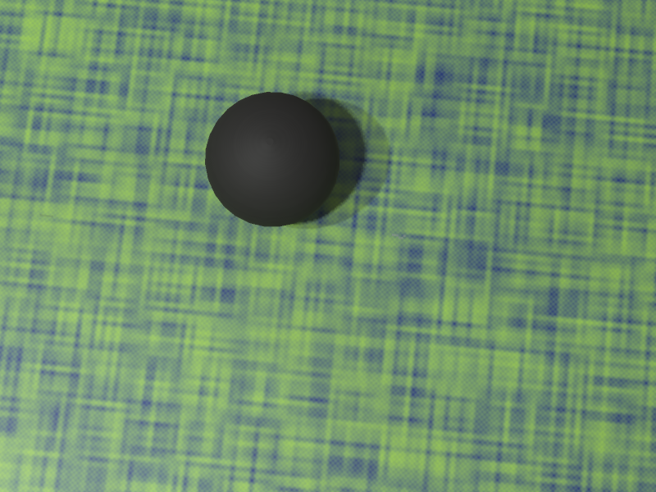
Give me the depth of the ball located at (272, 159). Roughly is fine. Write numbers in words.

thirty-seven centimetres

How far do you reckon pixel (222, 139) is from pixel (540, 16)? Roughly is fine. Write numbers in words.

eleven centimetres

Need depth of pixel (540, 16) from the camera. Roughly is fine. Write numbers in words.

forty-one centimetres

What's the distance to pixel (266, 145) from the camera position? Roughly is fine. Write numbers in words.

thirty-seven centimetres

What's the z-distance of pixel (626, 47) from the camera? Roughly is fine. Write numbers in words.

forty-one centimetres

how far away is pixel (222, 139) from the camera in this shot
Roughly is fine. Write numbers in words.

thirty-seven centimetres

How far from the camera would you say pixel (12, 179) is? Roughly is fine. Write numbers in words.

forty centimetres

